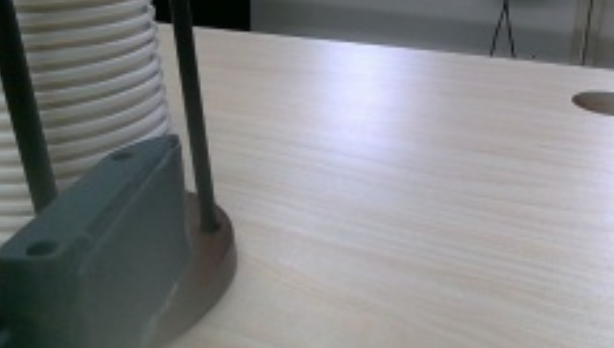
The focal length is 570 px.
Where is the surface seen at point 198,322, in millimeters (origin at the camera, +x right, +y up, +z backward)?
(-36, -50, -203)

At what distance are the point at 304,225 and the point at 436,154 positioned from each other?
9.8 cm

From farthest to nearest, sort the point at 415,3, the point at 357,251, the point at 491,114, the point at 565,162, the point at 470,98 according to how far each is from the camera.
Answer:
the point at 415,3 → the point at 470,98 → the point at 491,114 → the point at 565,162 → the point at 357,251

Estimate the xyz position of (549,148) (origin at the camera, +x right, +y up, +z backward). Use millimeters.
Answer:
(136, 14, -308)

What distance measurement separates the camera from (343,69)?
1.474 ft

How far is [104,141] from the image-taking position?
0.580 ft

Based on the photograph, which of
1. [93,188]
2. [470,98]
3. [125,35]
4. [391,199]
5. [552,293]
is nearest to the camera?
[93,188]

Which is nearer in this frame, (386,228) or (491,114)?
(386,228)

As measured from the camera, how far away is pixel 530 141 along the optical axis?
0.319 meters

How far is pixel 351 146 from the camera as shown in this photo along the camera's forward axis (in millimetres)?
322

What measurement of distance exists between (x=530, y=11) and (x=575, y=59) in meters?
0.171

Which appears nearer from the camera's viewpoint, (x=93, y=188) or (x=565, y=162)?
(x=93, y=188)

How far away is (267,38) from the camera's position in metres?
0.548

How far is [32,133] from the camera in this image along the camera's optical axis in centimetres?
15.3

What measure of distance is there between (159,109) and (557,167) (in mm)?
204

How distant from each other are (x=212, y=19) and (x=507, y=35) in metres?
0.772

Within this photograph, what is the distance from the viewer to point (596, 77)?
1.362 ft

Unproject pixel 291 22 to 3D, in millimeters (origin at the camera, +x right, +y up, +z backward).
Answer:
(-45, 462, -1724)

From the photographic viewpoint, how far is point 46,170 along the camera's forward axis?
0.158 metres

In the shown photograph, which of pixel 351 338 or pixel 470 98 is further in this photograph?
pixel 470 98

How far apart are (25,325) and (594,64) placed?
1.574m

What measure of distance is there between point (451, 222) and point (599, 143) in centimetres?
12.8

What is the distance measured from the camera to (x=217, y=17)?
4.748 ft
